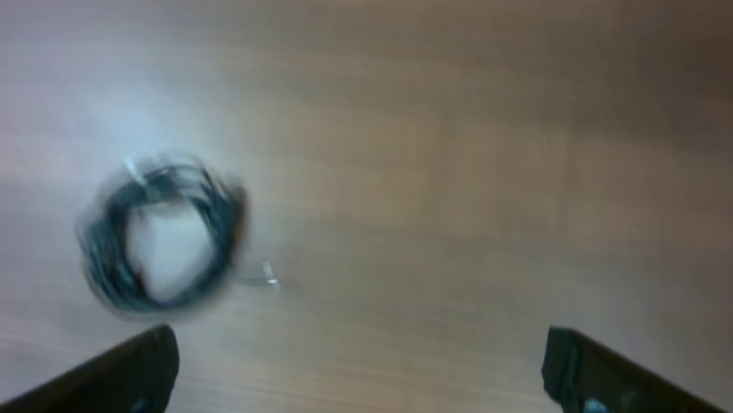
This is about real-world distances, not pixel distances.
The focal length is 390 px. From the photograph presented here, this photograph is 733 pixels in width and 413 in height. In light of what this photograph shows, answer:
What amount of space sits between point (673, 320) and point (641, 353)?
0.04 m

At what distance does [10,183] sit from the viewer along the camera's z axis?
36.1 centimetres

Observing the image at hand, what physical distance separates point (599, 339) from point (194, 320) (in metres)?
0.33

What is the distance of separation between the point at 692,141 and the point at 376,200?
0.883 ft

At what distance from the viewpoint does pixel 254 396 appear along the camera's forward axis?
0.32m

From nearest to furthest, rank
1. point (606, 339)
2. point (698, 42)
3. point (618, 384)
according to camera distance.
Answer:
point (618, 384) → point (606, 339) → point (698, 42)

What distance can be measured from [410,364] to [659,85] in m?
0.32

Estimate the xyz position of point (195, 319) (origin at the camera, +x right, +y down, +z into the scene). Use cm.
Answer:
(-14.6, 9.6, 33.2)

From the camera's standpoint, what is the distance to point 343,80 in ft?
1.15

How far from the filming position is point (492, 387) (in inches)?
12.10

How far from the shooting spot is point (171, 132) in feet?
1.17

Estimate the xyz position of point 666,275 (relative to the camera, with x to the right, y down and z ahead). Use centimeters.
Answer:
(24.1, 5.6, 30.8)

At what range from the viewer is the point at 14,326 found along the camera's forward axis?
34.3cm

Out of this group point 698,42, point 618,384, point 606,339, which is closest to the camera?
point 618,384

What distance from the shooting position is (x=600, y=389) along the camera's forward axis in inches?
2.95

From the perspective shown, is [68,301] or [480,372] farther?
[68,301]

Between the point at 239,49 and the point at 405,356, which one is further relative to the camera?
the point at 239,49

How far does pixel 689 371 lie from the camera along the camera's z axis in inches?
11.74

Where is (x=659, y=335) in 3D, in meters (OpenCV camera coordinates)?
(0.231, 0.102, 0.303)

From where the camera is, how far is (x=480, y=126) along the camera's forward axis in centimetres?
33.5

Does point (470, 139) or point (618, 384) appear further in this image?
point (470, 139)

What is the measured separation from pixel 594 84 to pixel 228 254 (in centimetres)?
35.0

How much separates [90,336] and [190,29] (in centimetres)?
29.4
